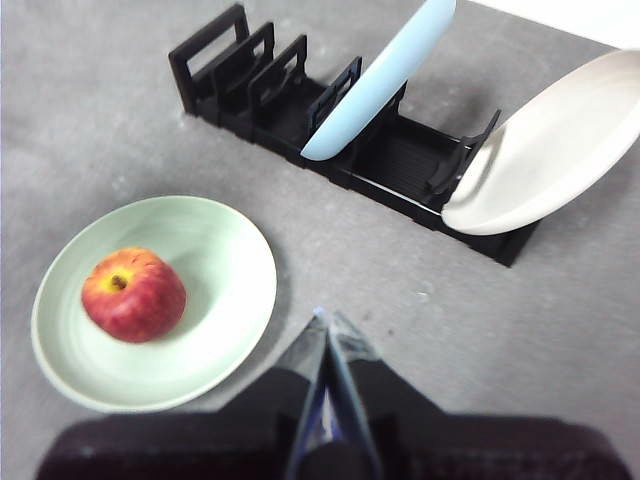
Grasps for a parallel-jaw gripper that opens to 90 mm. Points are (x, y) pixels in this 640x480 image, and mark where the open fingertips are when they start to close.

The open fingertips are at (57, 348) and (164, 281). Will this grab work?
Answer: No

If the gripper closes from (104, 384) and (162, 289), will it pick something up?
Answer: No

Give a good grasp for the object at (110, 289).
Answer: [[85, 335], [185, 264]]

